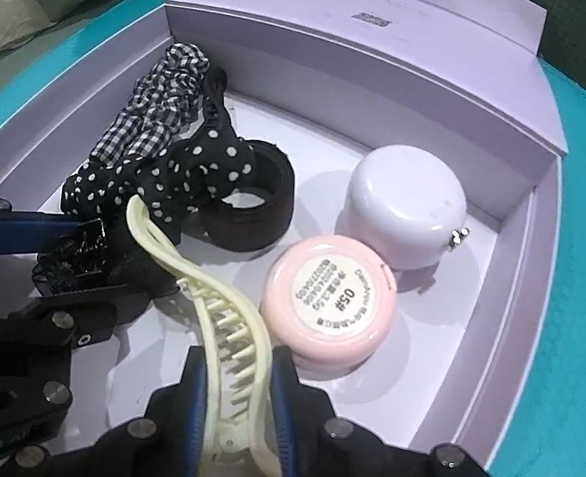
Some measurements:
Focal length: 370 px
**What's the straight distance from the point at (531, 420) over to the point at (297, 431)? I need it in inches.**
Roughly 4.9 inches in a straight line.

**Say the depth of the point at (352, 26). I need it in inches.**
Its depth is about 6.4 inches.

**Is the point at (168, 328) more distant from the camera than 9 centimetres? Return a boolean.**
true

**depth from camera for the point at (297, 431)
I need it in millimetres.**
Close to 79 millimetres.

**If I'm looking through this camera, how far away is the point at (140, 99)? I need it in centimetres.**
Close to 17.7 centimetres.

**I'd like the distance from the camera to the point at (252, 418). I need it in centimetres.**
10.3 centimetres, roughly.

